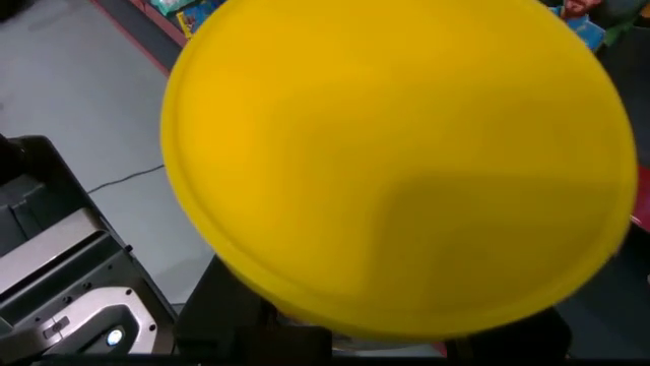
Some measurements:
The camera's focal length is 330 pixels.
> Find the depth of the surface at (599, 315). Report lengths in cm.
Approx. 56 centimeters.
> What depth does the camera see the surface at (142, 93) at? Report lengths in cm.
Approx. 163 centimeters.
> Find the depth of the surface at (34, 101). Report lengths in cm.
Approx. 165 centimeters.
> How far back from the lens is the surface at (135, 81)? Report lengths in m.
Approx. 1.67 meters.
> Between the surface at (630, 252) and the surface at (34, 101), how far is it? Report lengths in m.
Approx. 2.30 meters.
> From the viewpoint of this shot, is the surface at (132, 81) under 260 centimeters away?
Yes.
